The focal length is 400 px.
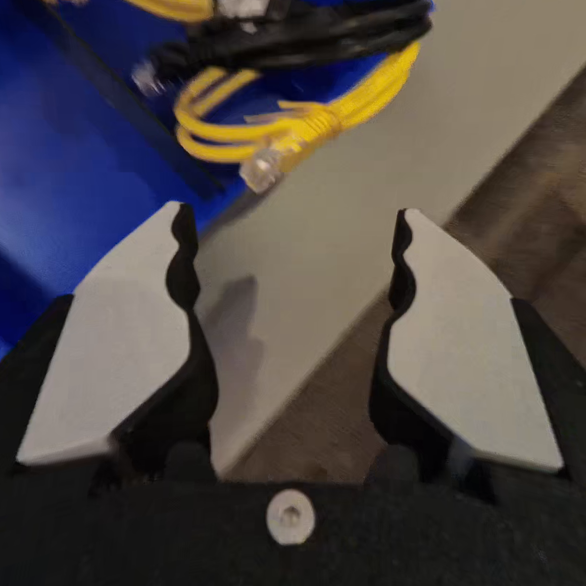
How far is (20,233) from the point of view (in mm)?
251

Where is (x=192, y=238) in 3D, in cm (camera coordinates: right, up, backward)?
(-2.9, 1.7, -11.7)

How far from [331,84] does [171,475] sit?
0.270 metres

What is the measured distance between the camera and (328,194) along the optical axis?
0.289m

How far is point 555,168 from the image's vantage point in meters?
1.089

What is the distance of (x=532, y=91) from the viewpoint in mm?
314

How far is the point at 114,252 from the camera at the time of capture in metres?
0.100

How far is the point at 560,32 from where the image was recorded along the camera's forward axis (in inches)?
12.37

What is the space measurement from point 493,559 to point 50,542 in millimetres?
51

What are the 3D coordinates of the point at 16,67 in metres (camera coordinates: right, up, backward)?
(-0.176, 0.147, -0.238)

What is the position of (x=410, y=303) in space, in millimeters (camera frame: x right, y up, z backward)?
(26, -1, -89)

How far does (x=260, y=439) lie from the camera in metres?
1.003

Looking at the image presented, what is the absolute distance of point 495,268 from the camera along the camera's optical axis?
107.9 cm

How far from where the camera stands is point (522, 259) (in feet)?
3.590
